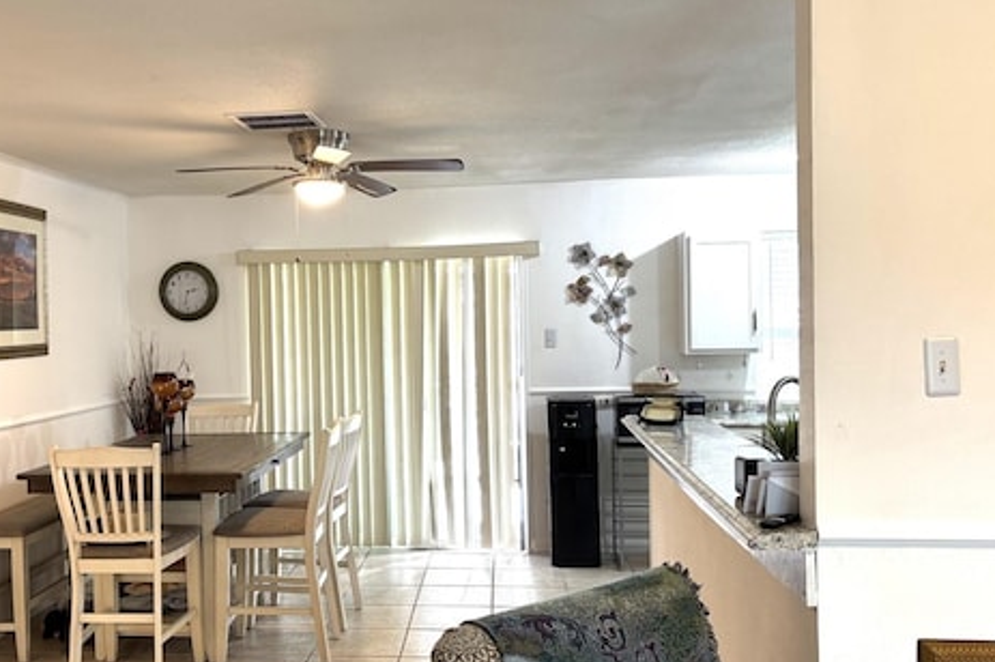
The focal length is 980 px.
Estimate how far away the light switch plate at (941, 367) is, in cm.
202.0
